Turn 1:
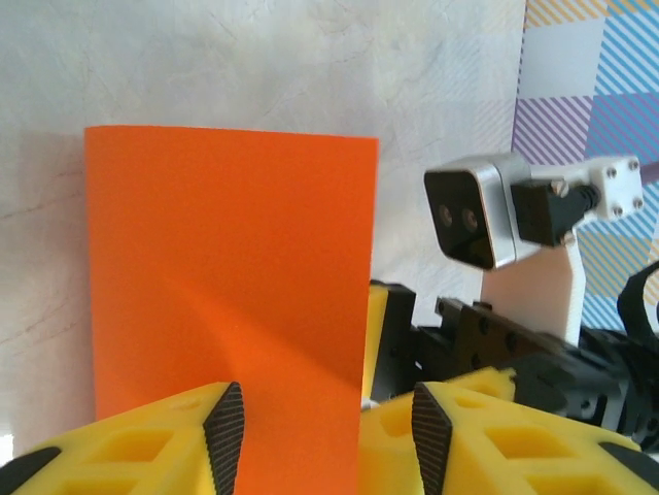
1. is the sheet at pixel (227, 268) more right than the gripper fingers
Nope
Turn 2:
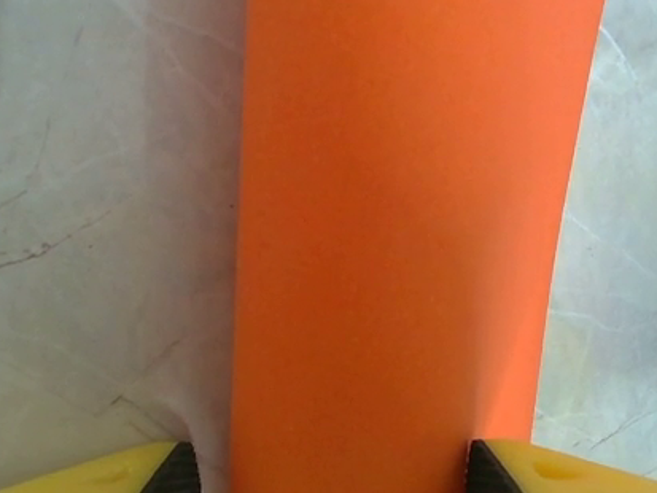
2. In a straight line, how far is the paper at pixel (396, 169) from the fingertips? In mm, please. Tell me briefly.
Looks like 46 millimeters.
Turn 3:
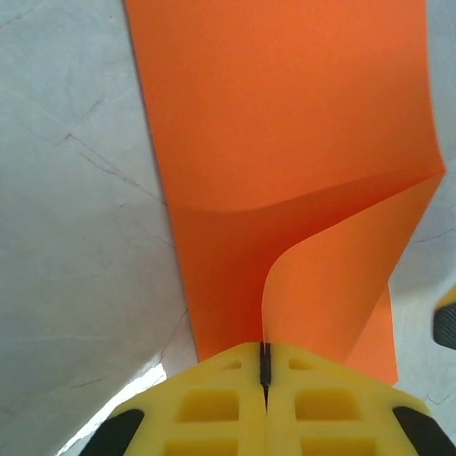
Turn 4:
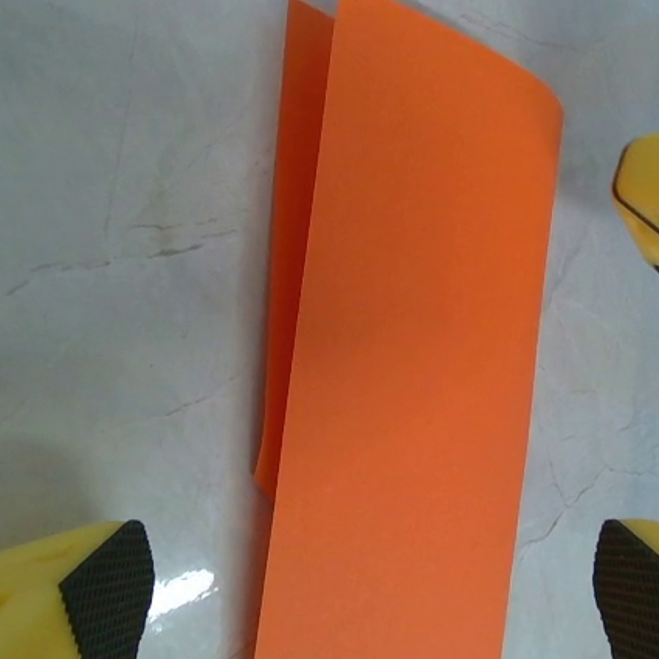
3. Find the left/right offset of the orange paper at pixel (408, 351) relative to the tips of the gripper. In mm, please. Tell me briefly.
Around 9 millimeters right.
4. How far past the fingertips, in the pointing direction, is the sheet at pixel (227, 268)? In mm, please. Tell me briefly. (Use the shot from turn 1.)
16 millimeters.
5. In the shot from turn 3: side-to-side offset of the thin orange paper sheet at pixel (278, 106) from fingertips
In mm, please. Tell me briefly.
Around 4 millimeters right.
